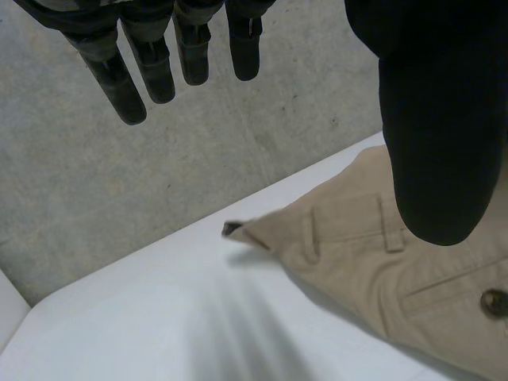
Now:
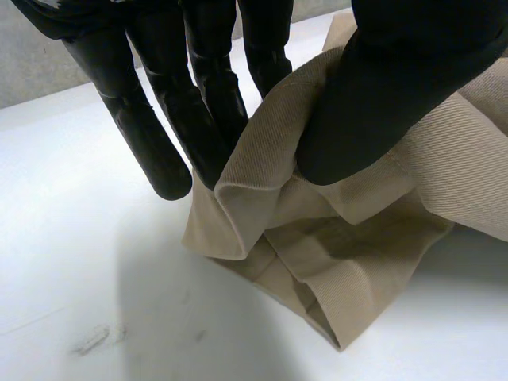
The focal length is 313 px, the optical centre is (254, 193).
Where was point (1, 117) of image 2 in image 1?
[73, 293]
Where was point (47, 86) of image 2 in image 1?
[108, 257]
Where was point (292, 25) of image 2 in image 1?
[310, 167]
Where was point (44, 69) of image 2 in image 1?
[107, 244]
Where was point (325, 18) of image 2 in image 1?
[338, 156]
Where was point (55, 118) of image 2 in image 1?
[114, 296]
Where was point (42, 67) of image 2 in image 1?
[105, 243]
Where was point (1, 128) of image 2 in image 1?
[72, 309]
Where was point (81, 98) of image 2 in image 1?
[135, 268]
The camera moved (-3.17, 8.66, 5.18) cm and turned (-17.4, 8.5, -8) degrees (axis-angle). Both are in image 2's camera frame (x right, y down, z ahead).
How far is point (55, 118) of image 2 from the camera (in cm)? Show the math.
Match in image 1: (114, 296)
Lens distortion: small
Without the rotation = (114, 296) rotated by (17.4, -8.5, 8) degrees = (54, 178)
Disparity in y = 178 - 118 = 60 px
Pixels from centre = 178 - 193 = -15 px
Depth = (focal length * move down - pixels from centre * move ahead) / disparity = (313 * 8.66 - (-15) * 5.18) / 60 = (2710.58 - (-77.7)) / 60 = 2788.28 / 60 = 46.5 cm
